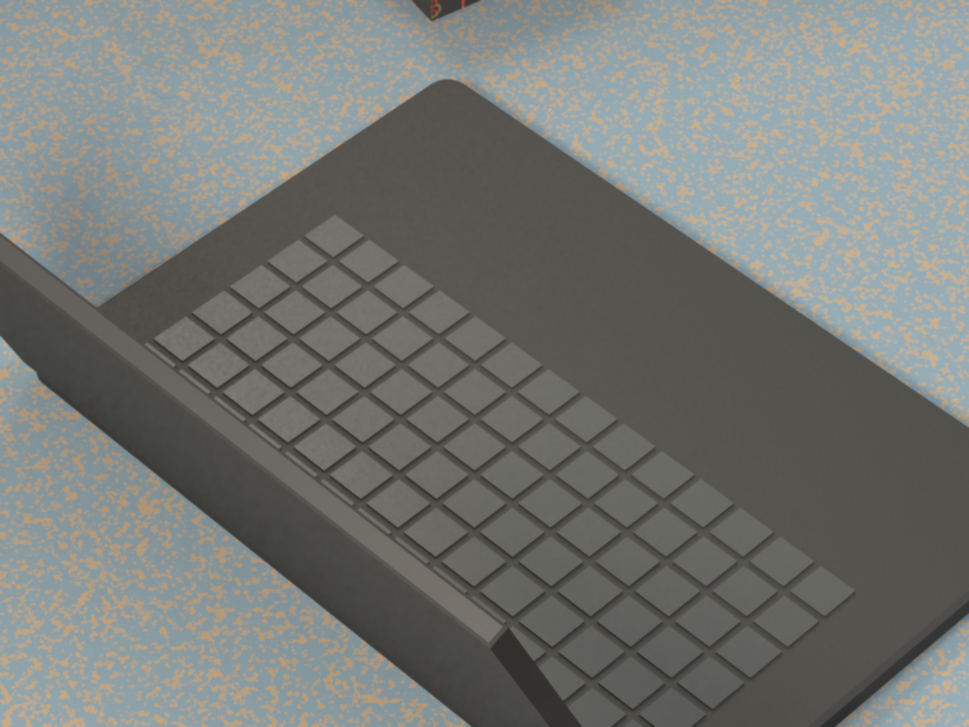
From the camera, how far is the spot at (456, 521)? No need to be exact. Answer: ~1.3 metres.
Based on this photo, what's the distance between the spot at (177, 682) and the spot at (456, 102)? No need to be exact. Answer: ~0.3 metres.
dist the spot at (216, 360) to the spot at (738, 418)? No need to be exact. Answer: ~0.2 metres.
Work out how far the laptop @ (527, 435) is from the camera's viewpoint. No need to be exact. Answer: ~1.3 metres.
Need depth of the spot at (738, 418) from the camera. No need to be exact. Answer: ~1.3 metres.
How far is the spot at (177, 682) from where the picture was taken? No need to be exact. Answer: ~1.3 metres.
Work out how far the spot at (216, 360) is from the camera's viewpoint. No need to be exact. Answer: ~1.4 metres.
